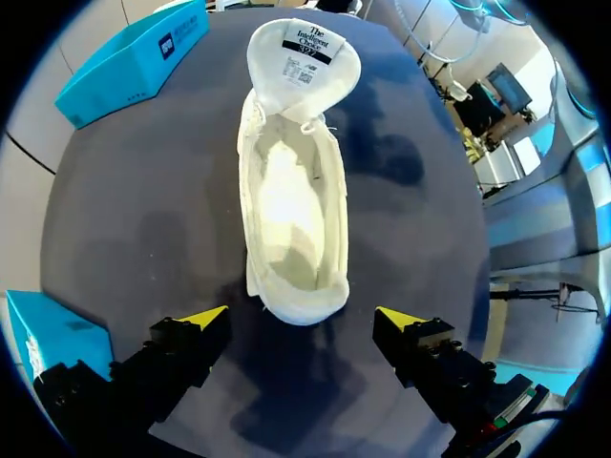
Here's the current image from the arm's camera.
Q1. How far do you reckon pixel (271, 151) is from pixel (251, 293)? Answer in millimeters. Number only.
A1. 158

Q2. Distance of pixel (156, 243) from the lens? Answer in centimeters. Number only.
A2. 19.7

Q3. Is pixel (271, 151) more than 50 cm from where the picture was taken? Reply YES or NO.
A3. NO

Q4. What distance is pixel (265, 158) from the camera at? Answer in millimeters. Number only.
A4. 215

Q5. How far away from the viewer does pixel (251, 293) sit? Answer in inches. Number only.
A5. 7.7

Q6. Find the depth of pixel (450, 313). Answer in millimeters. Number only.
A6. 229

